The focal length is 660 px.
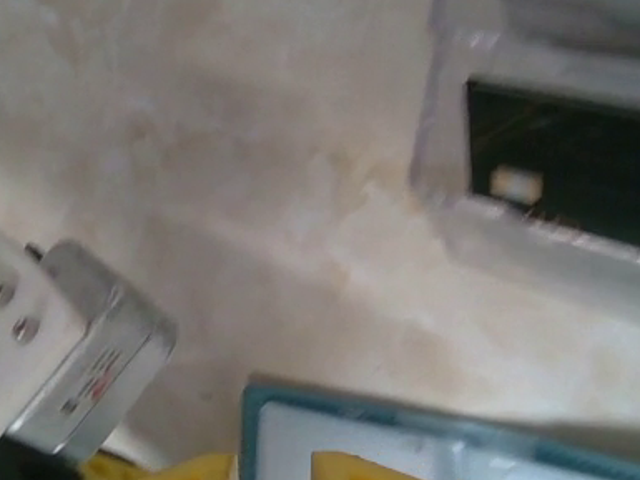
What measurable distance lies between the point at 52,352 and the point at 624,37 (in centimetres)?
14.6

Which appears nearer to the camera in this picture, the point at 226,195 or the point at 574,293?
the point at 574,293

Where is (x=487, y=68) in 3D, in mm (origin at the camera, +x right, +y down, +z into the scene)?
(36, -37, 142)

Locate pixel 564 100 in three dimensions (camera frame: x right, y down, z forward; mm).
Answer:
(50, -29, 137)

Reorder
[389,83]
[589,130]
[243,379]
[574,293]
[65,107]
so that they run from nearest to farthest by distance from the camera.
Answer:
[589,130] < [574,293] < [389,83] < [243,379] < [65,107]

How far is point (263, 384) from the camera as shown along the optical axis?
23.1cm

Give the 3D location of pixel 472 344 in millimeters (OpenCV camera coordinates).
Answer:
(44, 31, 195)

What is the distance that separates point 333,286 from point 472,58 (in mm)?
97

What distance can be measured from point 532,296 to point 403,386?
49 millimetres

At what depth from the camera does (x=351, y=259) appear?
8.46 inches

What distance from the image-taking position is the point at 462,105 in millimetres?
151

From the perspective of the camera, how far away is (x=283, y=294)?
8.97 inches

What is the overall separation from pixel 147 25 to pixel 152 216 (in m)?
0.078

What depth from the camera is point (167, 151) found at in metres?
0.256

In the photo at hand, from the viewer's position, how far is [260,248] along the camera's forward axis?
9.16 inches

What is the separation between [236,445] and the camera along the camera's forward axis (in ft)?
0.774

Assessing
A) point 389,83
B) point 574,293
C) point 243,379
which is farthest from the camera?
point 243,379

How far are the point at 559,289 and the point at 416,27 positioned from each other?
8.9 centimetres

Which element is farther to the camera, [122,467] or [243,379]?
[243,379]

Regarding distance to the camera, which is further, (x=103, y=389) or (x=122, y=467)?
(x=122, y=467)

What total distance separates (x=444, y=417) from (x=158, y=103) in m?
0.159

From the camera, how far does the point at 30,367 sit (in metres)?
0.138

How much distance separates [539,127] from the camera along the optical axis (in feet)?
0.474
